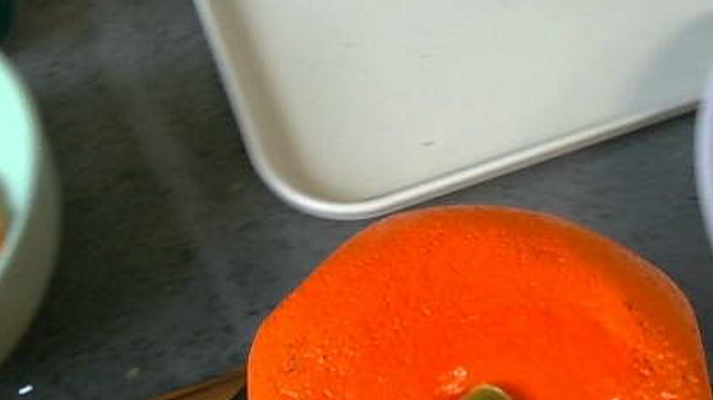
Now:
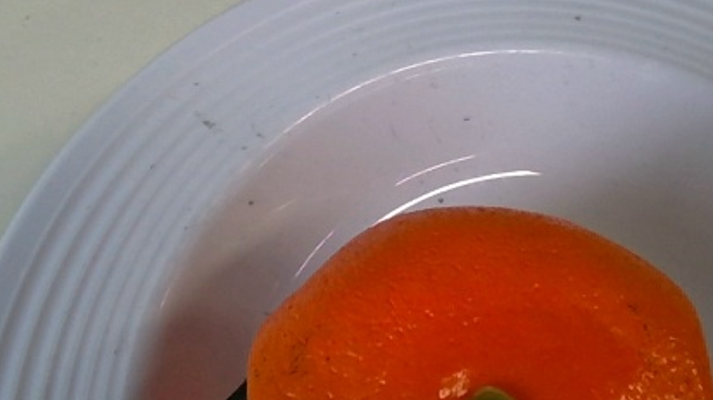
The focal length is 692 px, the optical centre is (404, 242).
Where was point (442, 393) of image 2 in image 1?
moved
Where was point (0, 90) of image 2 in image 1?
[619, 2]
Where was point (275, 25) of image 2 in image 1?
out of view
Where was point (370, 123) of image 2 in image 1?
out of view
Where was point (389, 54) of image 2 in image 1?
out of view
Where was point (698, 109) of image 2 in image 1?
out of view
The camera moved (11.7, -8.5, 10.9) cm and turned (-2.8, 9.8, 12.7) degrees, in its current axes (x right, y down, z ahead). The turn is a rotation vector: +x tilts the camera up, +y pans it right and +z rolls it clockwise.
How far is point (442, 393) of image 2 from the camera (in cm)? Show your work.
In image 1: it moved, so can't triangulate
Depth ≈ 7.8 cm
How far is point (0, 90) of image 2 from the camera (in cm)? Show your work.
In image 1: (619, 2)
Lens distortion: small
With the camera's turn undone = (619, 2) rotated by (2.8, -9.8, -12.7) degrees = (438, -57)
Parallax in x = 438 - 0 = 438 px
Pixels from centre = 438 - 404 = 34 px
Depth = (focal length × move right - pixels from centre × move ahead) / parallax = (692 × 11.7 - 34 × 10.9) / 438 = (8096.4 - 370.6) / 438 = 7725.8 / 438 = 17.6 cm
